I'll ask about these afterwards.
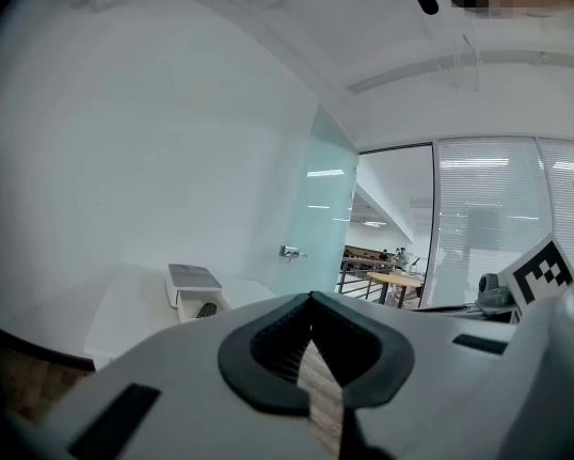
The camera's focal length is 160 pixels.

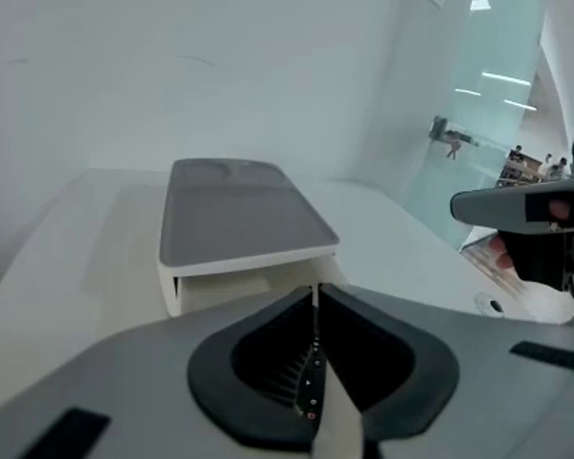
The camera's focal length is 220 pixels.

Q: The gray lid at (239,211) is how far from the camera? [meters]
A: 0.27
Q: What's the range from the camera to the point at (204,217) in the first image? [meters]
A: 0.88
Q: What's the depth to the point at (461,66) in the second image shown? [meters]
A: 0.45
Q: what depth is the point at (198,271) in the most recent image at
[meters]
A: 0.19
